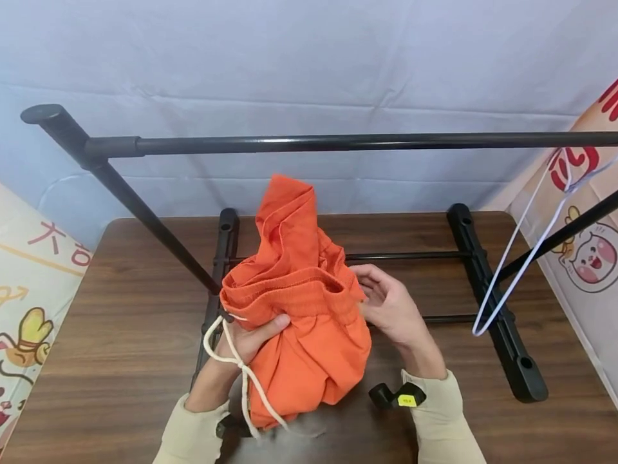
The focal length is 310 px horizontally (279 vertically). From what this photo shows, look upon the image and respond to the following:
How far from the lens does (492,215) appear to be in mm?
755

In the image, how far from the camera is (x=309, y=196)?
0.35m

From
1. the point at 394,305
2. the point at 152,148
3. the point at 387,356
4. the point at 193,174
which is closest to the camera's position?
the point at 152,148

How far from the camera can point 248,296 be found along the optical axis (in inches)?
12.95

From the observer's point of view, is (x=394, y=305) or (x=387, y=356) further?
(x=387, y=356)

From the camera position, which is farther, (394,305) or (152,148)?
(394,305)

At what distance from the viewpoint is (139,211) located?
373 millimetres

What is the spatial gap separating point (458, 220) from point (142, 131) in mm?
671

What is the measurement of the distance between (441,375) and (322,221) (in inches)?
18.56

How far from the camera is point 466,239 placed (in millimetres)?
680

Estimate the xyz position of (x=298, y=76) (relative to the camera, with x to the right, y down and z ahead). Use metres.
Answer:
(-0.014, -0.241, 0.429)

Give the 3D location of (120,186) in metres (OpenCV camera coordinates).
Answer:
(-0.197, -0.053, 0.331)

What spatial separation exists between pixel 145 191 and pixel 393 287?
0.60m

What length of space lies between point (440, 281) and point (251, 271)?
493 millimetres

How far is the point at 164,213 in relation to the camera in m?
0.79

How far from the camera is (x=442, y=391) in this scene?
377 millimetres

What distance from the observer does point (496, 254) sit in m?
0.70

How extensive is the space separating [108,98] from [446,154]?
57.3 cm

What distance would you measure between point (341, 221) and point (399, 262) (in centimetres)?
17.7

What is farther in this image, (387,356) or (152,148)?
(387,356)

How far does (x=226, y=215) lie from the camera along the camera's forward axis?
2.417 feet

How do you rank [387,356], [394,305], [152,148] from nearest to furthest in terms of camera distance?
1. [152,148]
2. [394,305]
3. [387,356]

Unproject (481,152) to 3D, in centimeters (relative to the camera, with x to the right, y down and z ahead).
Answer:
(32.9, -16.7, 57.2)
